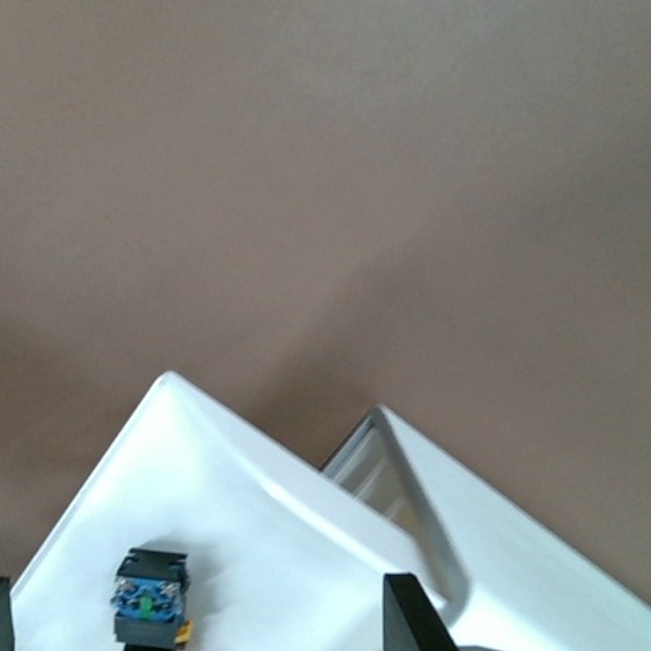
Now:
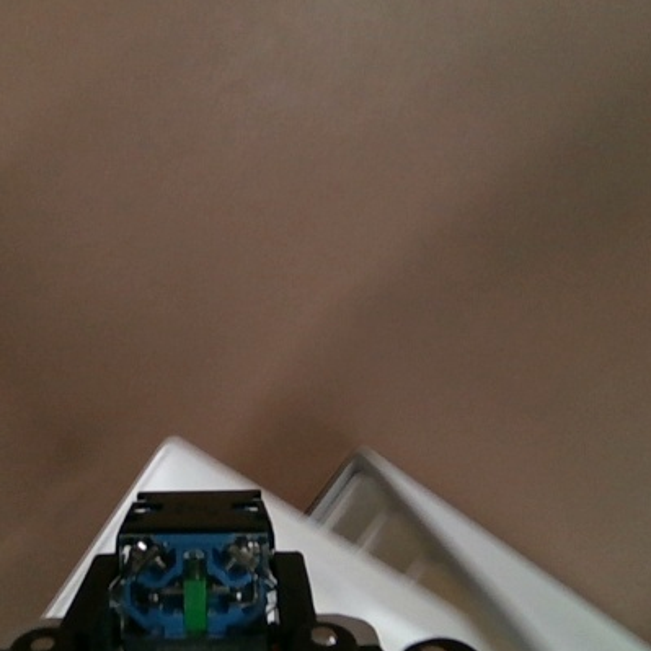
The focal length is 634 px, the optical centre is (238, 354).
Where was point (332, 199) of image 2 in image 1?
[358, 176]
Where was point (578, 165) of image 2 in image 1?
[605, 143]
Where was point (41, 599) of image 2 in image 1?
hidden
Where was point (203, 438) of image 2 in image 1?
[235, 388]
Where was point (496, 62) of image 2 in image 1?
[524, 44]
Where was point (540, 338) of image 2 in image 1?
[560, 311]
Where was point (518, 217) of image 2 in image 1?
[541, 194]
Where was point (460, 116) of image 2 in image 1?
[486, 97]
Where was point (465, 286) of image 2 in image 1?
[486, 259]
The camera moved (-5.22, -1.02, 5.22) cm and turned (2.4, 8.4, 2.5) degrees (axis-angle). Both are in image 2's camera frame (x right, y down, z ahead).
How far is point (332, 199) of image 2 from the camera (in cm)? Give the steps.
In image 1: (358, 176)
Lens distortion: small
With the camera's turn undone = (358, 176) rotated by (-2.4, -8.4, -2.5) degrees = (256, 204)
Parallax in x = 256 - 332 = -76 px
Pixels from centre = 256 - 238 = 18 px
Depth = (focal length * move right - pixels from centre * move ahead) / parallax = (634 * (-5.22) - 18 * 5.22) / (-76) = (-3309.48 - 93.96) / (-76) = -3403.44 / (-76) = 44.8 cm
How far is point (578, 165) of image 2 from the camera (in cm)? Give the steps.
In image 1: (605, 143)
Lens distortion: small
With the camera's turn undone = (605, 143) rotated by (-2.4, -8.4, -2.5) degrees = (478, 173)
Parallax in x = 478 - 578 = -100 px
Pixels from centre = 478 - 238 = 240 px
Depth = (focal length * move right - pixels from centre * move ahead) / parallax = (634 * (-5.22) - 240 * 5.22) / (-100) = (-3309.48 - 1252.8) / (-100) = -4562.28 / (-100) = 45.6 cm
